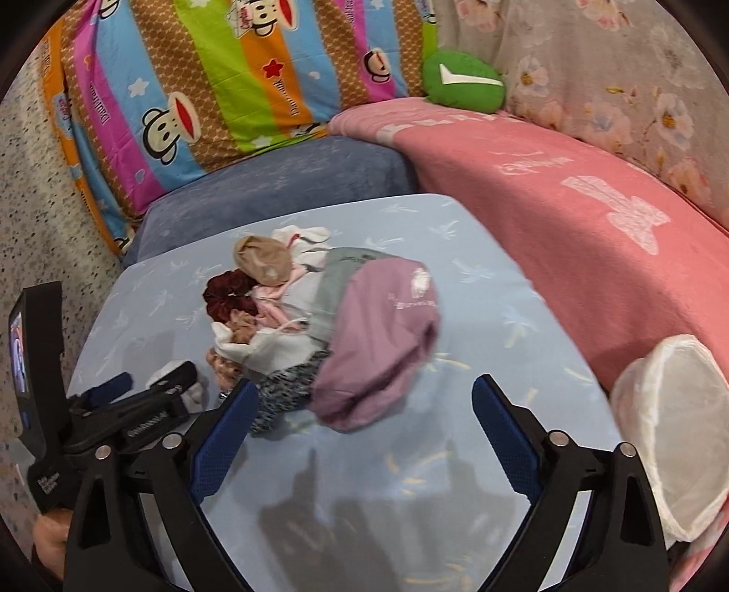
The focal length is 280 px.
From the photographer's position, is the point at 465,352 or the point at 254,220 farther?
the point at 254,220

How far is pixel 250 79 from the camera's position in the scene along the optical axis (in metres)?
0.580

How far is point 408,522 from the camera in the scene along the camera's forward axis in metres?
0.148

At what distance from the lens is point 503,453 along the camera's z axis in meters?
0.082

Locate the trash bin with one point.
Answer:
(674, 432)

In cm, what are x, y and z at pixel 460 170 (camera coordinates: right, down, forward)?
(18.7, -27.2, 49.4)

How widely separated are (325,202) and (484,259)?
417 millimetres

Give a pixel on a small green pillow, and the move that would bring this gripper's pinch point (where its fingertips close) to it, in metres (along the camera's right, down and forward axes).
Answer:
(463, 79), offset (0.382, -0.940, 0.673)

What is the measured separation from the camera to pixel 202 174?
72.0 cm

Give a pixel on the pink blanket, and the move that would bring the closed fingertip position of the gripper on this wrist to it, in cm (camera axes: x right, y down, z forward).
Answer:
[569, 191], offset (33.0, -22.5, 21.7)

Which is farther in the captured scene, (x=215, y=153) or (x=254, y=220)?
(x=215, y=153)

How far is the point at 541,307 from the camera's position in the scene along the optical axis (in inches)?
10.24

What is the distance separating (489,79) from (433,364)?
3.953 ft

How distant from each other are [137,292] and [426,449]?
18.97 inches

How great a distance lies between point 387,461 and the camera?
0.593ft

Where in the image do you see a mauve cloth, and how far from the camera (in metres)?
(382, 350), 0.178 metres

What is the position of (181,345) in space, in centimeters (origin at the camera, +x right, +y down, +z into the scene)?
(-21.2, 4.4, 27.1)

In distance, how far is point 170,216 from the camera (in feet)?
1.753

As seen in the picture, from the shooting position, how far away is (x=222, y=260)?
0.374 m

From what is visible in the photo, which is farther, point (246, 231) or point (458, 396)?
point (246, 231)

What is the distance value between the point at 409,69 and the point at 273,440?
1.247m
